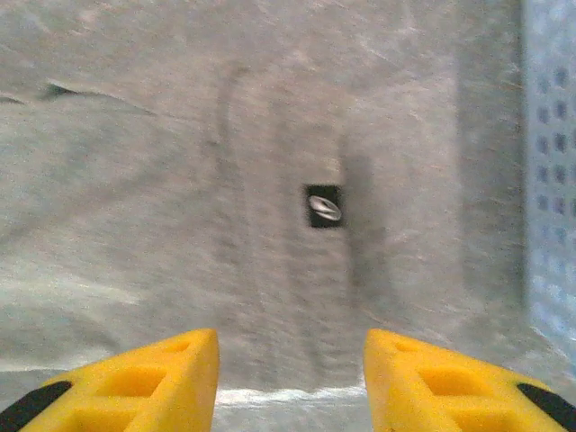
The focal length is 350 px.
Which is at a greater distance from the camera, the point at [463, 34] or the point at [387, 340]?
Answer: When the point at [463, 34] and the point at [387, 340] are compared by camera distance, the farther is the point at [463, 34].
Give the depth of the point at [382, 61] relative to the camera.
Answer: The image puts the point at [382, 61] at a depth of 205 millimeters.
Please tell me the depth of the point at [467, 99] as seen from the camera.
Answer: The point at [467, 99] has a depth from the camera of 200 millimeters.
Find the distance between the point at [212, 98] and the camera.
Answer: From the viewpoint of this photo, the point at [212, 98] is 220 millimeters away.
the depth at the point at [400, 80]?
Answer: The camera's distance to the point at [400, 80] comes out to 204 millimeters.
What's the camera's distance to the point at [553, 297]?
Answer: The distance from the camera to the point at [553, 297] is 174 millimeters.
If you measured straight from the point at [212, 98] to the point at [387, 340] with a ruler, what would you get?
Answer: Measured point to point, the point at [212, 98] and the point at [387, 340] are 186 millimeters apart.
